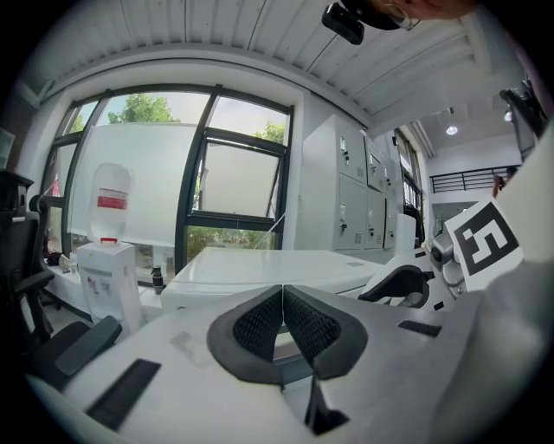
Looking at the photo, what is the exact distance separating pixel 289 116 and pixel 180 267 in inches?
77.61

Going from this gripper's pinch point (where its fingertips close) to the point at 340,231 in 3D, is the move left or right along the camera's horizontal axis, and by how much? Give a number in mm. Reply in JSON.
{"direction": "right", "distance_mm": 330}

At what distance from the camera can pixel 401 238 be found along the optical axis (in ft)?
3.373

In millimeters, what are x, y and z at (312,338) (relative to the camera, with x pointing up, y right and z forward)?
(-73, 20, 64)

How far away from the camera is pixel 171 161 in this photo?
91.4cm

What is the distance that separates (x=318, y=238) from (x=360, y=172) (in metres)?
0.536

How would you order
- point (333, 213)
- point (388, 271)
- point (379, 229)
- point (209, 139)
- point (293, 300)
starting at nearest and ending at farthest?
point (293, 300) → point (388, 271) → point (333, 213) → point (379, 229) → point (209, 139)

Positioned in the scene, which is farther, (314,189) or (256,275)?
(314,189)

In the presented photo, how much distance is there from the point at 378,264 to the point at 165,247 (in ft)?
4.831

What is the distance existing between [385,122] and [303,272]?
92.91 inches

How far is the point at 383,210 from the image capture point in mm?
890

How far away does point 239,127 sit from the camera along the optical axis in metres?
1.190

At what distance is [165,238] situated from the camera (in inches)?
37.12

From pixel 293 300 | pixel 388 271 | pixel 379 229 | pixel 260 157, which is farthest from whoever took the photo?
pixel 260 157

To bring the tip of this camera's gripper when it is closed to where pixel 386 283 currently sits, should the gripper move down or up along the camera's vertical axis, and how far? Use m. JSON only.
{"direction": "down", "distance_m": 0.030}

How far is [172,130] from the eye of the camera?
90.0cm

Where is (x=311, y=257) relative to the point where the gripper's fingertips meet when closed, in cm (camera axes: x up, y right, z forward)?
(-4.3, 7.5, 23.3)

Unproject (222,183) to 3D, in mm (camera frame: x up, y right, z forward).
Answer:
(383, -579, 1223)

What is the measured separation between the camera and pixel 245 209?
1.328 metres

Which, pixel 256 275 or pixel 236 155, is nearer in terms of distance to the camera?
pixel 256 275

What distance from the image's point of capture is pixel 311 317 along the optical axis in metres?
0.068

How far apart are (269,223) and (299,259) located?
3.181 feet

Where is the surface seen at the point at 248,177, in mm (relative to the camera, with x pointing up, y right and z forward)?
(461, -330, 1302)

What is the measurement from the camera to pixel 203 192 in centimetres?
116.8

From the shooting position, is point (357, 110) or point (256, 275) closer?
point (256, 275)

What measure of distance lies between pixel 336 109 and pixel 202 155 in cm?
170.6

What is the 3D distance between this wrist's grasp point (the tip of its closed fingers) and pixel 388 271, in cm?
14.8
